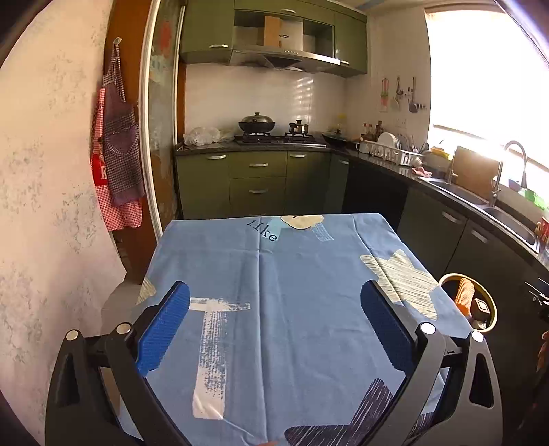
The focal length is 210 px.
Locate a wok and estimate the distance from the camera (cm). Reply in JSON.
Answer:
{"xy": [256, 124], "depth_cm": 157.4}

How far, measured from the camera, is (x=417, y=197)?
895mm

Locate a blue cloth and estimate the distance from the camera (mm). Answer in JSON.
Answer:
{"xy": [309, 343], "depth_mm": 266}

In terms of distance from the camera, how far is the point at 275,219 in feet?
1.812

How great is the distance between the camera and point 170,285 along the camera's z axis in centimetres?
35.0

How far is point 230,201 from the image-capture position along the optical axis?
1.666 meters

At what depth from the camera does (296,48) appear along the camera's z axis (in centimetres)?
135.3

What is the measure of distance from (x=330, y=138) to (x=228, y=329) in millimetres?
1858

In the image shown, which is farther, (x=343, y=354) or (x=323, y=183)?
(x=323, y=183)

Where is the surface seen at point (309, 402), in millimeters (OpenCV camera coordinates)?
(45, 212, 185)

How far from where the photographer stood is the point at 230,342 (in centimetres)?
26.4

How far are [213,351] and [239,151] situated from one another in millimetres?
1465

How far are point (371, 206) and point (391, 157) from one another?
0.419 metres

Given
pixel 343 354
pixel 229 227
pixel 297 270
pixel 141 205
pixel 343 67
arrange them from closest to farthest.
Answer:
1. pixel 343 354
2. pixel 297 270
3. pixel 229 227
4. pixel 141 205
5. pixel 343 67

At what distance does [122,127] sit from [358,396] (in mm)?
1198

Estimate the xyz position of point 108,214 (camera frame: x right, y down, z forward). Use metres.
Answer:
(-0.850, -0.062, 0.851)

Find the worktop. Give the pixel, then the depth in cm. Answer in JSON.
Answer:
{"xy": [292, 274], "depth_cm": 40.0}

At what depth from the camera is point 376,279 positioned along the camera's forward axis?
1.270ft

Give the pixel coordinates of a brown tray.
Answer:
(479, 306)

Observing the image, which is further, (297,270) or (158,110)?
(158,110)

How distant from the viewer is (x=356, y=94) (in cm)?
178.5
